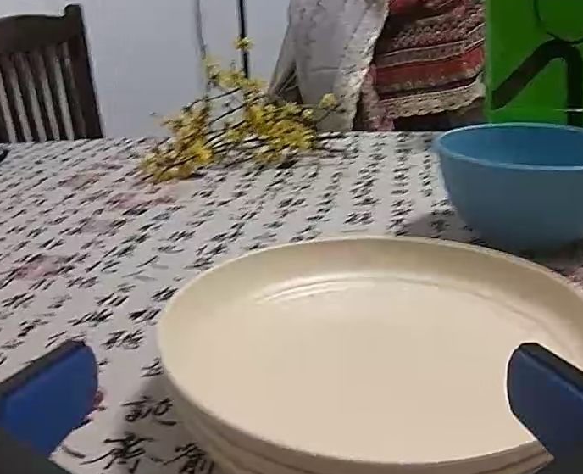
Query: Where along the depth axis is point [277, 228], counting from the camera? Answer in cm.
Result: ~51.8 cm
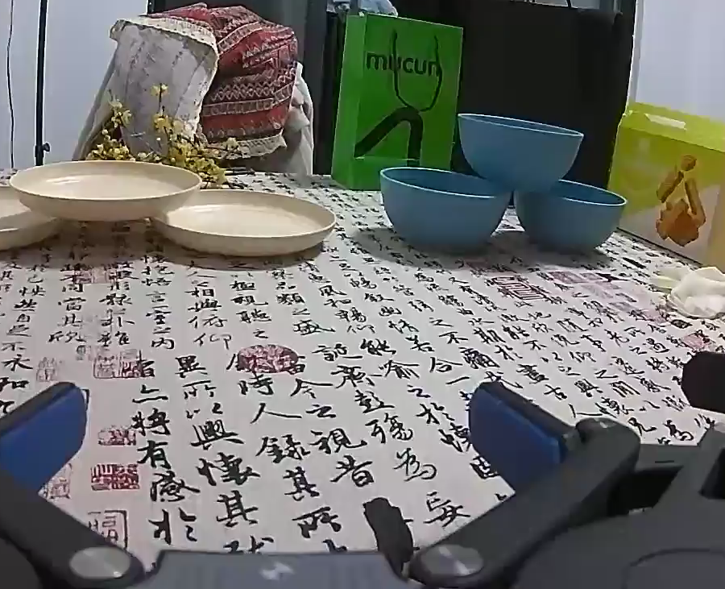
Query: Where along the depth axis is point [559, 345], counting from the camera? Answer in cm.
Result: ~46.0 cm
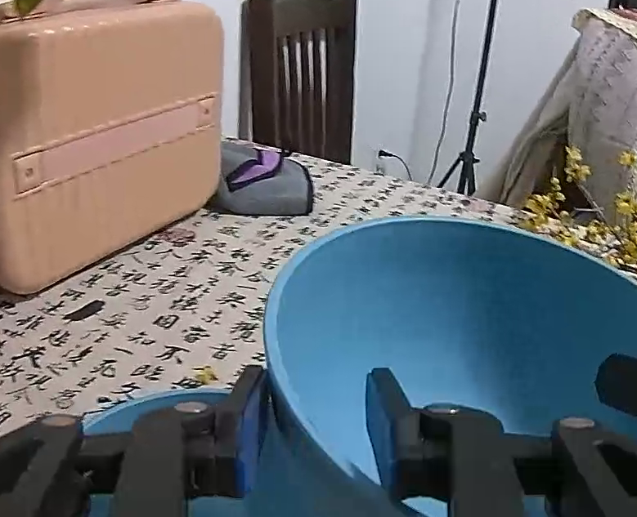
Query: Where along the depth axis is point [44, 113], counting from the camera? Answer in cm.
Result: ~44.4 cm
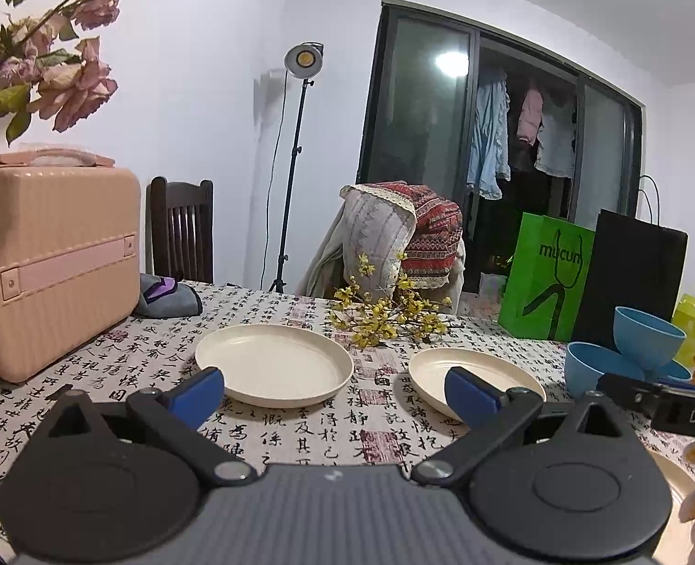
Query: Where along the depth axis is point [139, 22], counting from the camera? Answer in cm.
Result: ~50.9 cm
